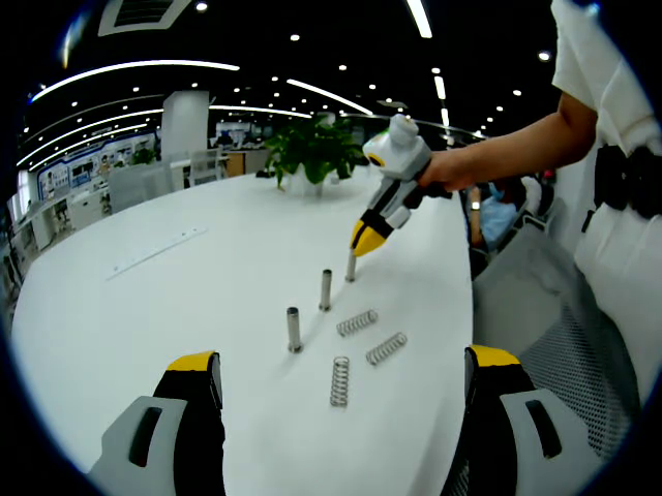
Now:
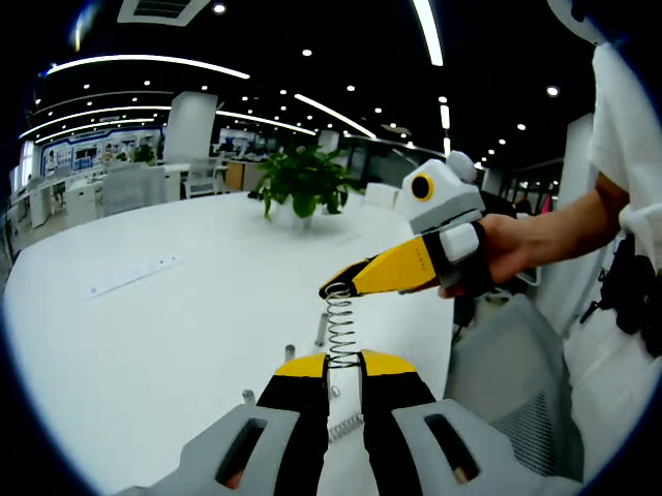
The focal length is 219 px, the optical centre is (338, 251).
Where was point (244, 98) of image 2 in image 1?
[236, 90]
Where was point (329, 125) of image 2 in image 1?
[324, 106]
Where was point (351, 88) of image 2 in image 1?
[343, 67]
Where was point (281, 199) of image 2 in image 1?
[293, 169]
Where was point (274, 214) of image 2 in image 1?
[286, 185]
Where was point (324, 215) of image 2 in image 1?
[333, 184]
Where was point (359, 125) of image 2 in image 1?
[355, 103]
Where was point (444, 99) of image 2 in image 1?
[437, 70]
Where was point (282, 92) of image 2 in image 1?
[274, 79]
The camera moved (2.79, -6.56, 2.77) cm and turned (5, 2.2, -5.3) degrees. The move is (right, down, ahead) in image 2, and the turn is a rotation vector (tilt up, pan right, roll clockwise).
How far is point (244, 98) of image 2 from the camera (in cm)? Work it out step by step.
Match in image 1: (236, 90)
Lens distortion: too large to triangulate
Estimated depth ≈ 463.8 cm
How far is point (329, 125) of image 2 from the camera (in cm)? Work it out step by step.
Match in image 1: (324, 106)
Lens distortion: too large to triangulate
Estimated depth ≈ 562.7 cm
